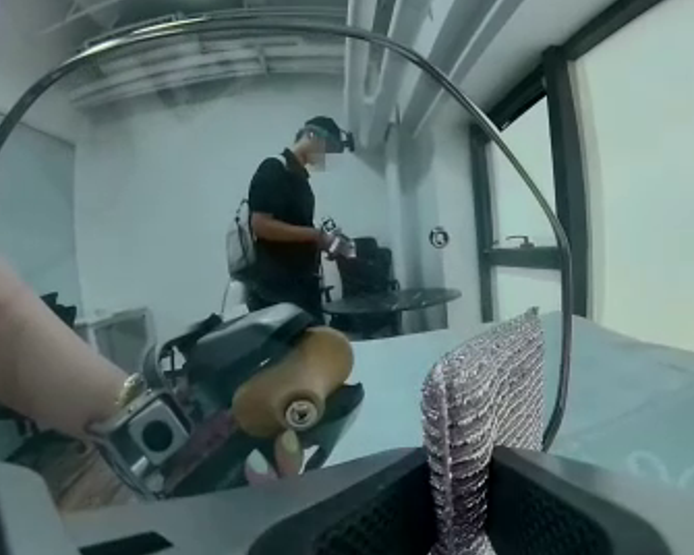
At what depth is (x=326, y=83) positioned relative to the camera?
293.1 cm

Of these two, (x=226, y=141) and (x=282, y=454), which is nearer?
(x=282, y=454)

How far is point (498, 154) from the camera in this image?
5.598ft

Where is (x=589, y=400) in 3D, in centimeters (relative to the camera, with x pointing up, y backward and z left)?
(-17.1, -31.5, -31.5)

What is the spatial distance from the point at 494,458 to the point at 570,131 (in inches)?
54.04

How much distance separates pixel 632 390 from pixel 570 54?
4.375 feet

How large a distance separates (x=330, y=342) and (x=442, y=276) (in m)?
1.991

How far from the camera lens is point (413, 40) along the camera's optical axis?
53.25 inches

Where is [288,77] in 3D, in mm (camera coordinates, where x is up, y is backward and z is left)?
(1932, -2940, 669)

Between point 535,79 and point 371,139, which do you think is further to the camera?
point 371,139

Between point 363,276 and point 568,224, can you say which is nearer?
point 568,224

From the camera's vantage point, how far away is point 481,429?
7.8 centimetres

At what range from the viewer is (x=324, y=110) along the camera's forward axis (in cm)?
296.8

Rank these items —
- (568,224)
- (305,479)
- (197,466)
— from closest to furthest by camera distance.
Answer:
(305,479), (197,466), (568,224)

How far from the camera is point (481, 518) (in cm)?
8.1

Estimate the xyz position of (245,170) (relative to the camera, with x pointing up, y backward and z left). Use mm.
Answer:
(995, -3042, 992)

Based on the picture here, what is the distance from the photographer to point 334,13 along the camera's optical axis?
250.3cm

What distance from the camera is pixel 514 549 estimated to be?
6.5 cm

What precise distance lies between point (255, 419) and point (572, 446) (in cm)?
31.4

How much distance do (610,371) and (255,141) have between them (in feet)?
10.794

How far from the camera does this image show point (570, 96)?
0.954 metres

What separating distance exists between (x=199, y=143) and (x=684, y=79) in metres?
3.549

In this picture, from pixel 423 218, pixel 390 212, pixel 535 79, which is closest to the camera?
pixel 535 79
